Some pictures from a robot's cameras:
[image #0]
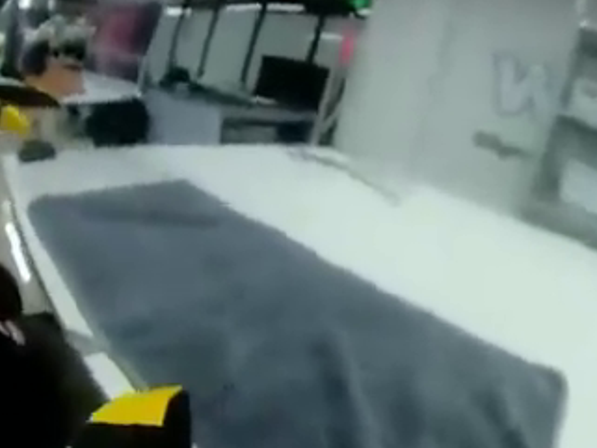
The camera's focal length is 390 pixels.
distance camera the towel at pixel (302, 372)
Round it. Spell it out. Thirty-two centimetres
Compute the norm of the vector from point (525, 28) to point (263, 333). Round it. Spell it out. Two hundred ninety-five centimetres
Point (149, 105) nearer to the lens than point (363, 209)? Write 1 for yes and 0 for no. 0
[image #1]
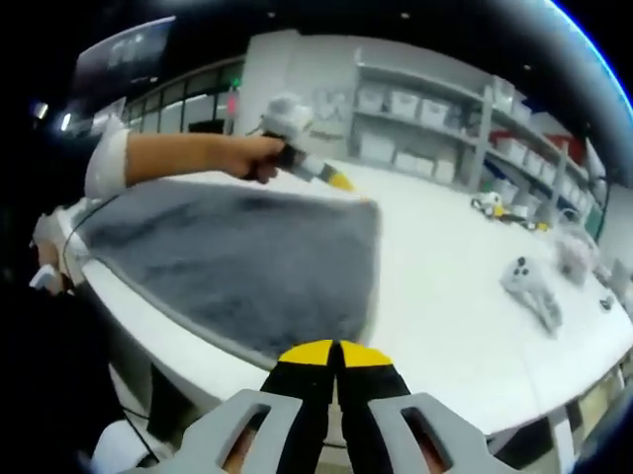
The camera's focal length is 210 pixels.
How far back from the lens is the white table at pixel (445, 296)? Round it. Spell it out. Nineteen centimetres
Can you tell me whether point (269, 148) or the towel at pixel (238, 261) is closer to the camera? The towel at pixel (238, 261)
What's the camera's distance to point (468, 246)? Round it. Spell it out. Thirty-two centimetres
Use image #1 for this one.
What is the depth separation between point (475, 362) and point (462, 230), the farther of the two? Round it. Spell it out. Twenty-eight centimetres
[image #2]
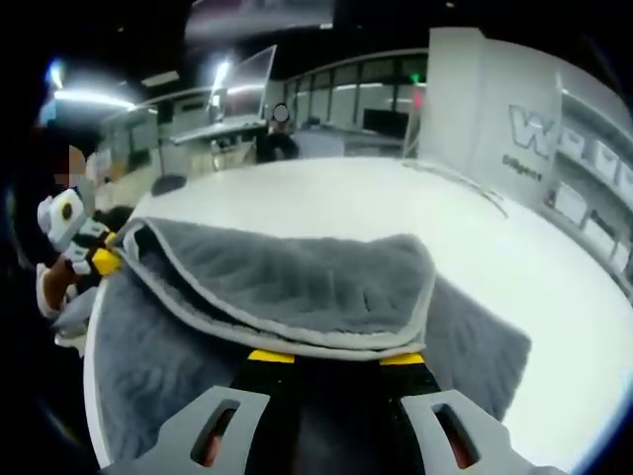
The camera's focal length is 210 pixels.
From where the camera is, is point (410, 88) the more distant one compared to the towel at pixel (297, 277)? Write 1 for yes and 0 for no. 1
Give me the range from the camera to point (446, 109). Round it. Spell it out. One hundred eighty centimetres
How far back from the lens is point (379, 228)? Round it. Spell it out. Twenty-eight centimetres
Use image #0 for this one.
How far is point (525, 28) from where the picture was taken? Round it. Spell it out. Two hundred twenty-eight centimetres
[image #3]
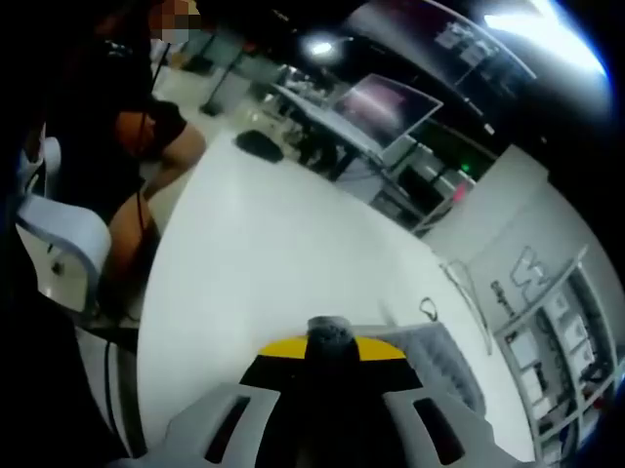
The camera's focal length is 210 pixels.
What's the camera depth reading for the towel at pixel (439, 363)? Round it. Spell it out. Fifteen centimetres
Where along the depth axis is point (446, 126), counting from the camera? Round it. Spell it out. Three hundred nineteen centimetres
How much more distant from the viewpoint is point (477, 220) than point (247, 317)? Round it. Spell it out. One hundred ninety-six centimetres
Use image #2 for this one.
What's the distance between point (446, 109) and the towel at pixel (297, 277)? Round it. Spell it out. Two hundred seventy-one centimetres
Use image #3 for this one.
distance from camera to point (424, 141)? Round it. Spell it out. Three hundred fifty-eight centimetres
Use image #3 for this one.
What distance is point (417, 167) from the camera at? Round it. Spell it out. Three hundred sixty-four centimetres
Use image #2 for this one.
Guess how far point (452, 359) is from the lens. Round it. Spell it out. Twelve centimetres
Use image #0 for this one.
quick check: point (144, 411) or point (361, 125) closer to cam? Point (144, 411)
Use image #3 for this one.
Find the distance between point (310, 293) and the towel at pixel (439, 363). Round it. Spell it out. Fourteen centimetres
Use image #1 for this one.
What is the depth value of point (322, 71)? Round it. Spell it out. Two hundred ten centimetres
